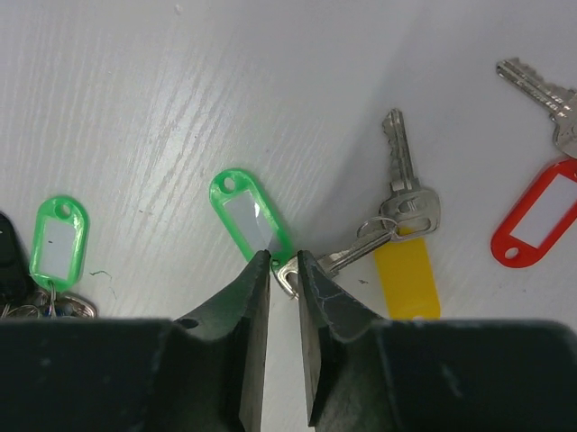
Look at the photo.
Q: From the image, estimate how long the green-tagged key at x=241, y=202 really is.
[A] 5 cm
[B] 28 cm
[C] 9 cm
[D] 16 cm
A: [A] 5 cm
Q: Depth to the green-tagged key at x=241, y=202, please.
[A] 26 cm
[B] 15 cm
A: [B] 15 cm
